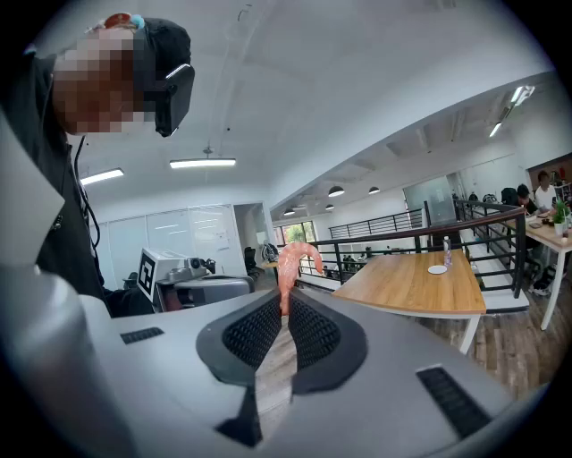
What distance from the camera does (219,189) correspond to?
3.021 metres

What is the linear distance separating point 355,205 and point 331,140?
5861 mm

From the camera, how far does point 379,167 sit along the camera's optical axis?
16.641 ft

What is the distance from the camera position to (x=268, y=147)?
9.648 ft

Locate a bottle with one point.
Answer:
[447,250]

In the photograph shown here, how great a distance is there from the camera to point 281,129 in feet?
8.156

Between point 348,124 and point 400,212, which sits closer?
point 348,124

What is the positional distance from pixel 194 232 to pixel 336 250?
287.5 cm

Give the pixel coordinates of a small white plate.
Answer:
(436, 270)

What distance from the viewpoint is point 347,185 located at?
6.655 m

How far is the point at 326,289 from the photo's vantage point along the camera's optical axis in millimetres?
2152

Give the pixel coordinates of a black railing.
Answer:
(420, 238)

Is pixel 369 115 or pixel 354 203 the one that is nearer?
pixel 369 115

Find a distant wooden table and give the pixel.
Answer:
(406, 286)

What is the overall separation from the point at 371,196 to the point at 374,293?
6.589 meters

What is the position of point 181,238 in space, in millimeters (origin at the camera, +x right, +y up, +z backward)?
(-2246, -259, -2452)

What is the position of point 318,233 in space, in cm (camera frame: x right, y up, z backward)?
(191.8, -46.6, -806.9)

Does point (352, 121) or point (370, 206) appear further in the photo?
point (370, 206)

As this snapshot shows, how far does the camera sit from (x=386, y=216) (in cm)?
545.3

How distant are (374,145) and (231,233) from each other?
122.17 inches

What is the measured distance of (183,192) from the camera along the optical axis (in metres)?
2.598

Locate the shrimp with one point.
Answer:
(291,262)
